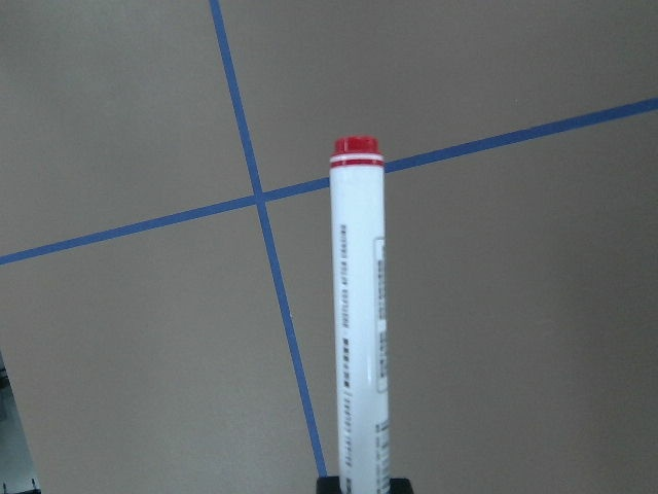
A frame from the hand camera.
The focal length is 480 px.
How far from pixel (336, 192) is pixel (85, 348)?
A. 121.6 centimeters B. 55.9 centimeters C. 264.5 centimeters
B
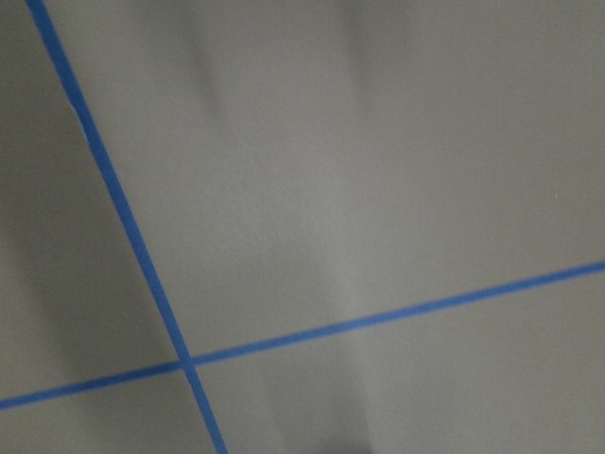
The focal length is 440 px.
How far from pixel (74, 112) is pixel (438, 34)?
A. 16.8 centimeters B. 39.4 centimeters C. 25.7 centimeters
C
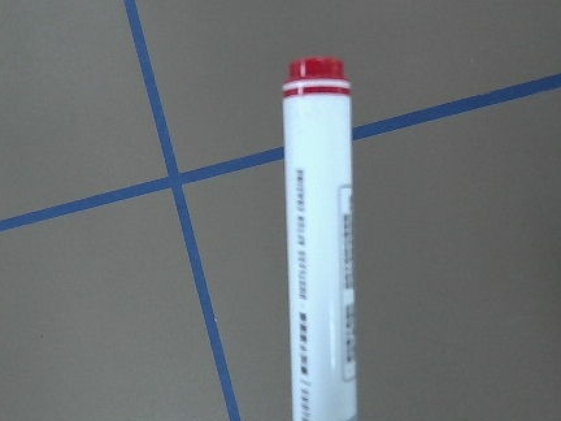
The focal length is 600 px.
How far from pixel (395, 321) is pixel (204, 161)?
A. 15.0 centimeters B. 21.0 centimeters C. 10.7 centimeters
B
